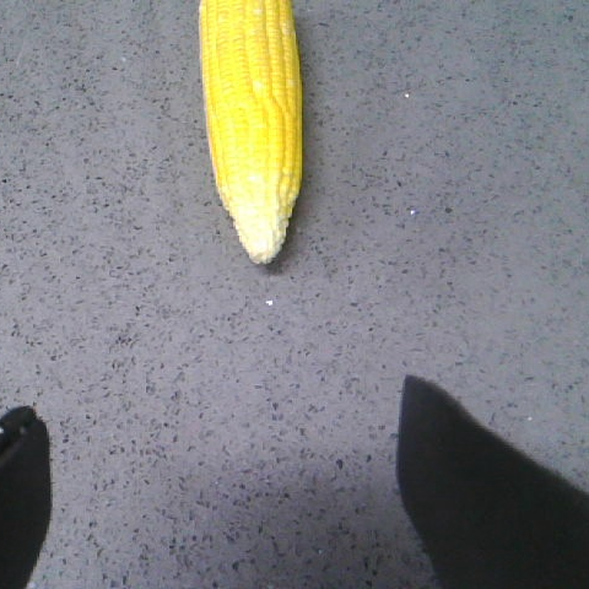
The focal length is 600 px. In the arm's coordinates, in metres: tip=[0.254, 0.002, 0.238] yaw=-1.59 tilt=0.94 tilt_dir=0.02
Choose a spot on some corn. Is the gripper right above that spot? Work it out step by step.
Corn: at (248, 36)
Going straight down, the gripper lands at: (249, 556)
Gap right in the image: about 0.010 m
Gap up in the image: about 0.227 m
Image right, in the arm's axes = (cos(yaw), sin(yaw)) = (cos(-1.59), sin(-1.59)) = (-0.019, -1.000)
Image up, in the arm's axes = (-sin(yaw), cos(yaw)) = (1.000, -0.019)
Move = gap right * image right + gap up * image up = 0.010 * (-0.019, -1.000) + 0.227 * (1.000, -0.019) = (0.227, -0.014) m
New position = tip + move = (0.254, 0.002) + (0.227, -0.014) = (0.481, -0.012) m
Length of the move = sqrt(0.227^2 + (-0.014)^2) = 0.227 m
Lined up (within 0.02 m)? 0.227 >= 0.02, so no
